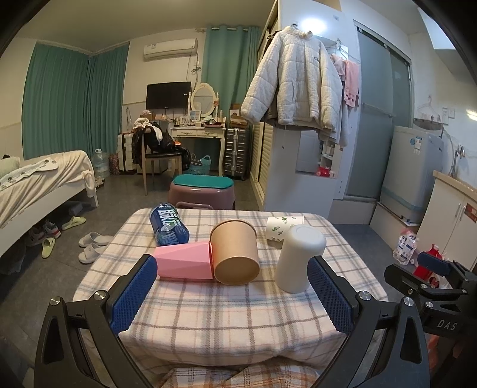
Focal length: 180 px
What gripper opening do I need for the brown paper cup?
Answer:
73 millimetres
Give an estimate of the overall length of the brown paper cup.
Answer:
115 millimetres
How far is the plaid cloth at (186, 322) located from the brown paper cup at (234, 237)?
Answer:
155 millimetres
